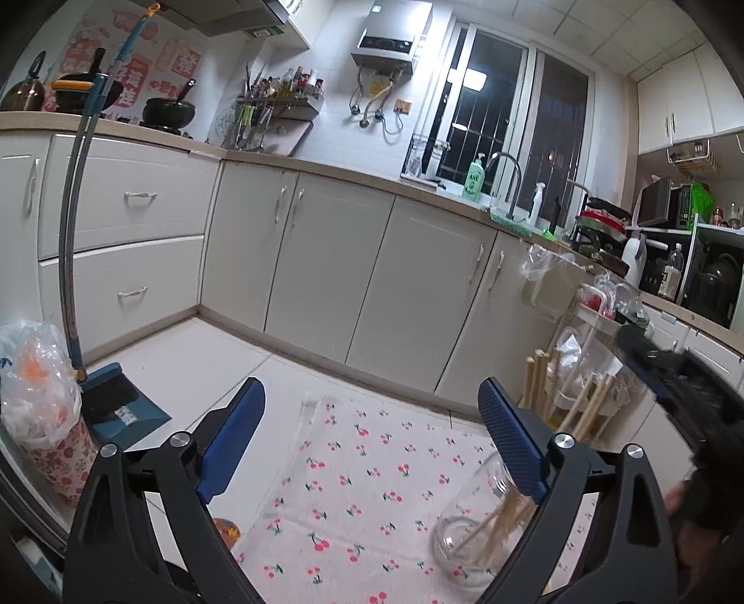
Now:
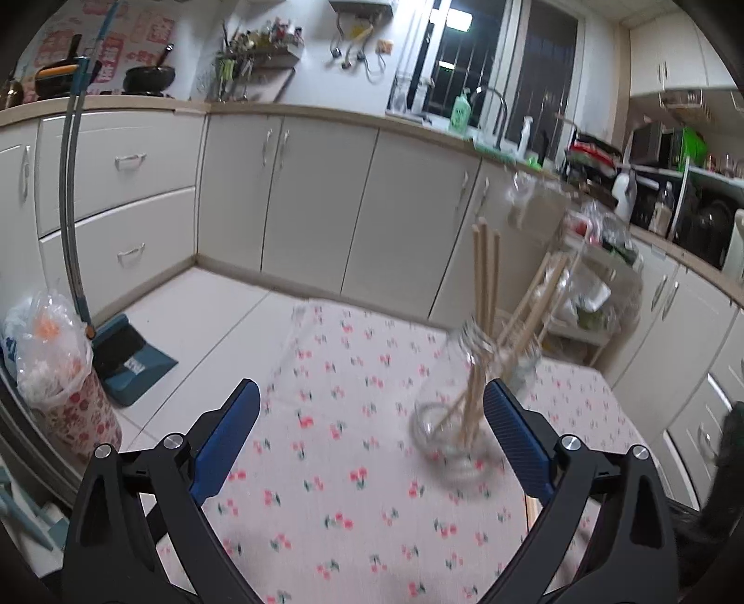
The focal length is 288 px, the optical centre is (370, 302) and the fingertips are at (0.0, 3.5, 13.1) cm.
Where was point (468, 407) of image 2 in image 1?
[495, 531]
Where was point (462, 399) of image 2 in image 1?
[492, 519]
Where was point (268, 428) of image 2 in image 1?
[279, 551]
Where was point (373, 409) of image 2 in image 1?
[392, 527]
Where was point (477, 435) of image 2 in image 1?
[500, 551]
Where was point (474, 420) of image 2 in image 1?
[500, 539]
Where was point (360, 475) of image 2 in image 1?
[379, 599]
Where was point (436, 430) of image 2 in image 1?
[459, 548]
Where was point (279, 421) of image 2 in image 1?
[291, 543]
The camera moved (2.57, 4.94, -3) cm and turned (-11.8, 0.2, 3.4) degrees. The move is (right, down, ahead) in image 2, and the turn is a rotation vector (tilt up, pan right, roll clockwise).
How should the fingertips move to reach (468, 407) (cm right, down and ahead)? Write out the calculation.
In image 1: (495, 531)
Lens distortion: too large to triangulate
Depth ≈ 22.0 cm
Right of the camera ≈ 8.2 cm
Down from the camera ≈ 8.8 cm
Offset = (right, down, depth) − fingertips = (8.2, 8.8, 22.0) − (0.0, 3.5, 13.1) = (8.2, 5.3, 8.9) cm
Between the fingers? no
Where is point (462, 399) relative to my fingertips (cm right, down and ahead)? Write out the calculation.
In image 1: (492, 519)
Lens distortion: too large to triangulate
Depth ≈ 22.3 cm
Right of the camera ≈ 7.8 cm
Down from the camera ≈ 8.1 cm
Offset = (right, down, depth) − fingertips = (7.8, 8.1, 22.3) − (0.0, 3.5, 13.1) = (7.8, 4.6, 9.2) cm
Between the fingers? no
